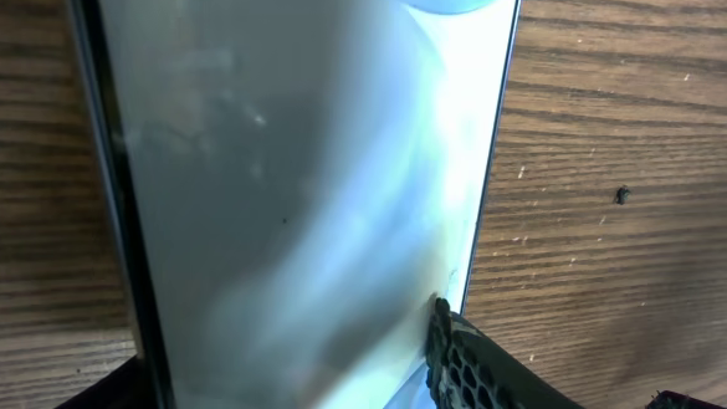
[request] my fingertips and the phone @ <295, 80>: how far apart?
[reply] I'd put it at 2.3 inches.
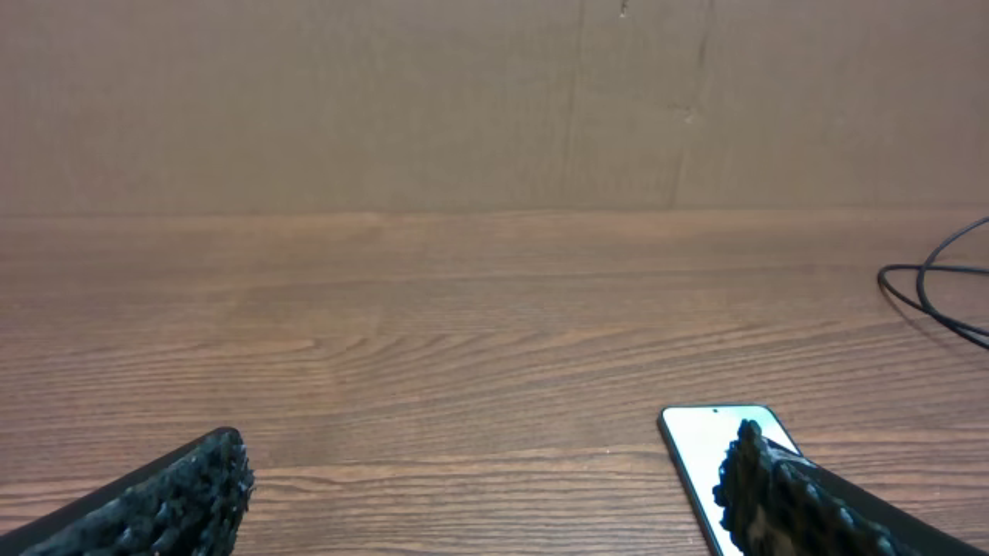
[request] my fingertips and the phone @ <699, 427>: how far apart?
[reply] I'd put it at 10.3 inches.
